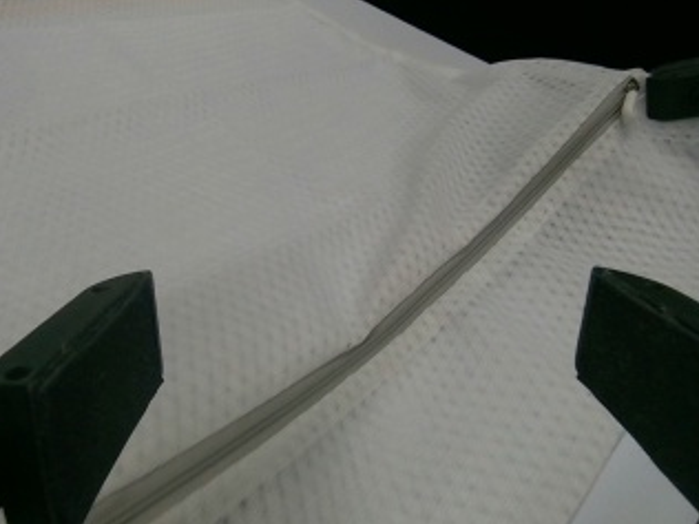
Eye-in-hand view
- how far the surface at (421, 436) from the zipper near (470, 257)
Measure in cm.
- 9.8 centimeters
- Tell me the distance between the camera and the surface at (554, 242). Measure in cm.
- 25.2 centimeters
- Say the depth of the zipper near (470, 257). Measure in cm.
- 24.0 centimeters
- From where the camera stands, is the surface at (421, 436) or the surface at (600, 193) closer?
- The surface at (421, 436)
